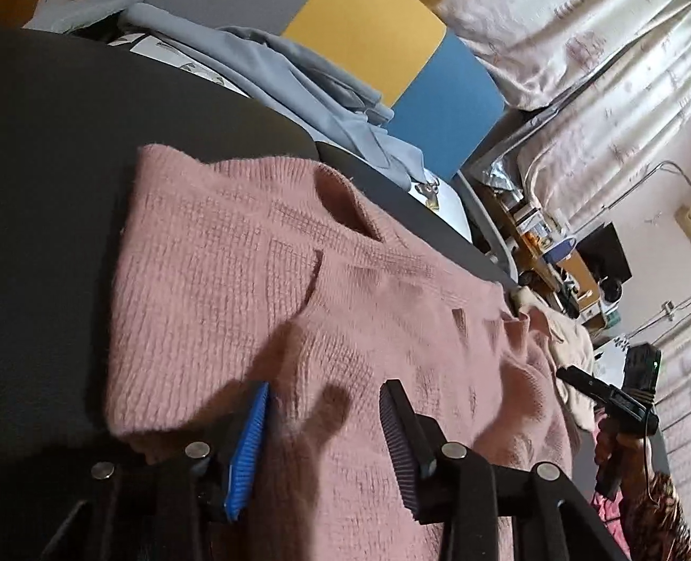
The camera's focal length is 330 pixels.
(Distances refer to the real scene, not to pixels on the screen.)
how far is it the spot at (x=211, y=140) to the spot at (x=594, y=186)

74.7 inches

does the spot at (x=562, y=193) sit further than 30 inches away from the lens
Answer yes or no.

yes

For this photo, is the spot at (x=594, y=186) or the spot at (x=211, y=140) closer to the camera?

the spot at (x=211, y=140)

